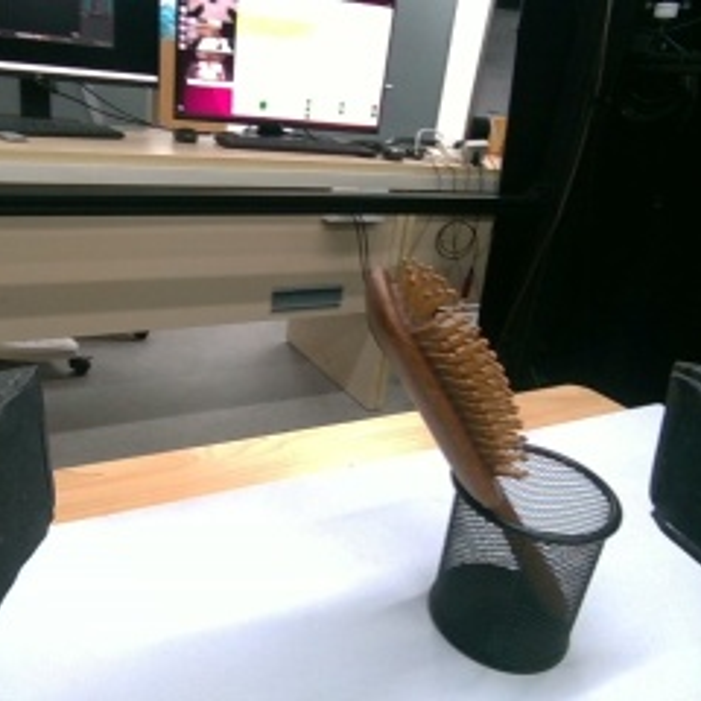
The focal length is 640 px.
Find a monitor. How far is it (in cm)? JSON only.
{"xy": [281, 59], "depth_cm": 172.6}
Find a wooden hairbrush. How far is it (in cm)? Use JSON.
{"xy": [439, 354], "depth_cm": 28.2}
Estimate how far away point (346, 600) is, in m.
0.390
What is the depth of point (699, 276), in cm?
140.0
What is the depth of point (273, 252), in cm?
159.5
